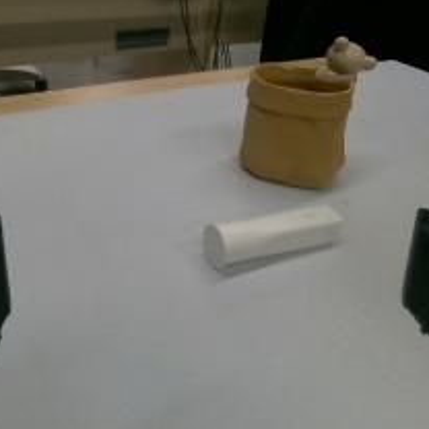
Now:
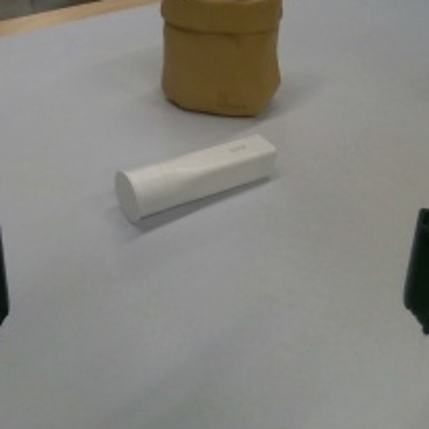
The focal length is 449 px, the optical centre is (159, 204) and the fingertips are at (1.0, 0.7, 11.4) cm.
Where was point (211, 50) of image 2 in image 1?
[288, 130]
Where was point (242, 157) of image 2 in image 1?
[314, 223]
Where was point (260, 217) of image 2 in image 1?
[327, 276]
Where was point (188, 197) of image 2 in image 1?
[265, 252]
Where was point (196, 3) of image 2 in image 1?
[280, 90]
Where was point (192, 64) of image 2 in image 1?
[270, 140]
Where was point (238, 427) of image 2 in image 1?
out of view
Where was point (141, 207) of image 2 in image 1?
[227, 255]
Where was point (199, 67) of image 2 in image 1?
[275, 143]
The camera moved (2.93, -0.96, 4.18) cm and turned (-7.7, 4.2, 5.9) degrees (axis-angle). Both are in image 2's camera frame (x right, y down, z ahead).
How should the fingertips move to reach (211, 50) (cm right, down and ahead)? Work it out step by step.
Same point in image 1: (288, 130)
Lens distortion: small
With the camera's turn undone = (288, 130) rotated by (7.7, -4.2, -5.9) degrees = (245, 57)
Shift in x = 245 − 211 = 34 px
Pixels from centre = 245 − 159 = 86 px
Depth = (focal length × move right − pixels from centre × move ahead) ÷ shift = (449 × 2.93 − 86 × 4.18) ÷ 34 = (1315.57 − 359.48) ÷ 34 = 956.09 ÷ 34 = 28.1 cm
Right of the camera = (x − centre x) × depth ÷ focal length = (211 − 159) × 28.1 ÷ 449 = 3.3 cm
Down from the camera = (y − centre y) × depth ÷ focal length = (50 − 204) × 28.1 ÷ 449 = -9.6 cm
From the fingertips = (right, down, depth) − fingertips = (3.3, -9.6, 28.1) − (1.0, 0.7, 11.4) = (2.3, -10.3, 16.7) cm
Between the fingers? no
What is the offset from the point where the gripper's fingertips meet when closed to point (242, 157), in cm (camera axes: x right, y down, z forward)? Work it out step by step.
Same point in image 1: (314, 223)
Lens distortion: small
With the camera's turn undone = (314, 223) rotated by (7.7, -4.2, -5.9) degrees = (277, 149)
Shift in x = 277 − 242 = 35 px
Pixels from centre = 277 − 159 = 118 px
Depth = (focal length × move right − pixels from centre × move ahead) ÷ shift = (449 × 2.93 − 118 × 4.18) ÷ 35 = (1315.57 − 493.24) ÷ 35 = 822.33 ÷ 35 = 23.5 cm
Right of the camera = (x − centre x) × depth ÷ focal length = (242 − 159) × 23.5 ÷ 449 = 4.3 cm
Down from the camera = (y − centre y) × depth ÷ focal length = (157 − 204) × 23.5 ÷ 449 = -2.5 cm
From the fingertips = (right, down, depth) − fingertips = (4.3, -2.5, 23.5) − (1.0, 0.7, 11.4) = (3.3, -3.2, 12.1) cm
Between the fingers? no
